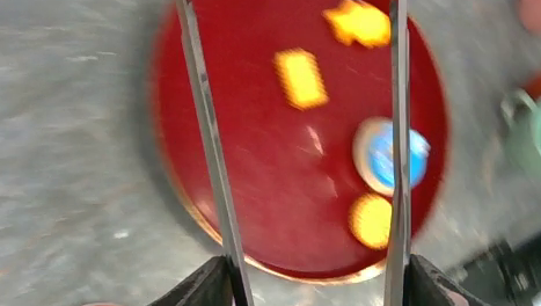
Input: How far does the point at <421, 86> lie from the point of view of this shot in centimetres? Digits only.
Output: 52.2
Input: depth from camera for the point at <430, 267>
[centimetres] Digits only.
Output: 11.9
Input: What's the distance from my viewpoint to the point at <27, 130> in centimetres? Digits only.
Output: 36.2
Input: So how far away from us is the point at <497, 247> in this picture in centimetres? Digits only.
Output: 54.7
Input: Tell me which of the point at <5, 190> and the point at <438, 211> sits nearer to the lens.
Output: point at <5, 190>
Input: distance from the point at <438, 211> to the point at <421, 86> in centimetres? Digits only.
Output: 13.4
